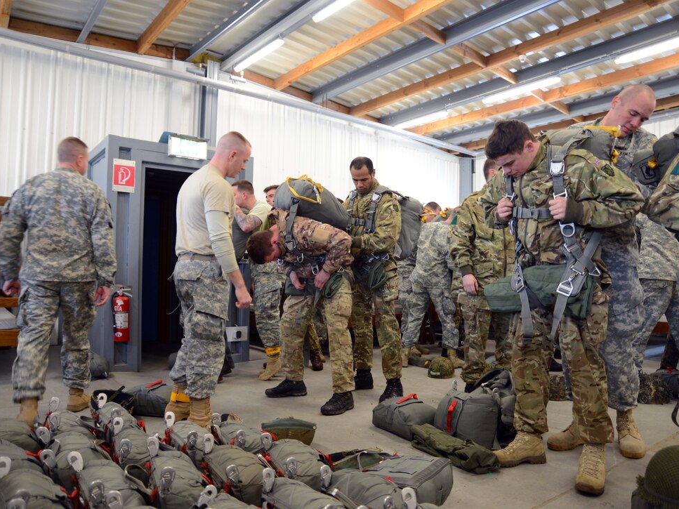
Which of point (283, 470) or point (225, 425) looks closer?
point (283, 470)

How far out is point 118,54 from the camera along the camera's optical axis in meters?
7.88

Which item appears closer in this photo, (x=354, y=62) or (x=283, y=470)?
(x=283, y=470)

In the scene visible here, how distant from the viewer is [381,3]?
21.3 ft

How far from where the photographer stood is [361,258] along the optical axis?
13.6 ft

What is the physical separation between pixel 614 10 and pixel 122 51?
7148mm

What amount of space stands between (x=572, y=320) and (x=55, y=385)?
14.2ft

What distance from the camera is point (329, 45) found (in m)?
8.35

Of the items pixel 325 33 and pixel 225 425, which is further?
pixel 325 33

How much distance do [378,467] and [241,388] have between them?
8.14 feet

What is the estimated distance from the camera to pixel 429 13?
6.61 meters

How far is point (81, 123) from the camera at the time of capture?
24.2 ft

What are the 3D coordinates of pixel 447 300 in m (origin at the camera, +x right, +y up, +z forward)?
(1.27, -0.54, 5.84)

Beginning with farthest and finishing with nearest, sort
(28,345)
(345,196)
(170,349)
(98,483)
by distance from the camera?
(345,196), (170,349), (28,345), (98,483)

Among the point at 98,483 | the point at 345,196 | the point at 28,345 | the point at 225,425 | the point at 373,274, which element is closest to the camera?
the point at 98,483

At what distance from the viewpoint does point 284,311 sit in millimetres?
4069

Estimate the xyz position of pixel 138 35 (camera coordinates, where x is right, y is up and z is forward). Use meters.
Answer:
(-3.14, 3.43, 7.86)

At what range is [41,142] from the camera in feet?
23.1

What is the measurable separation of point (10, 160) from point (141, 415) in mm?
5011

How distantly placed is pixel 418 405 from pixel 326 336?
2.96 m

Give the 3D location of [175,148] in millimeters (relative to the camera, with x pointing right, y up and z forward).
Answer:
(-1739, 1123, 5305)

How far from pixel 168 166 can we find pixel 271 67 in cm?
441

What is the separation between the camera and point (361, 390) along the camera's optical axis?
443cm
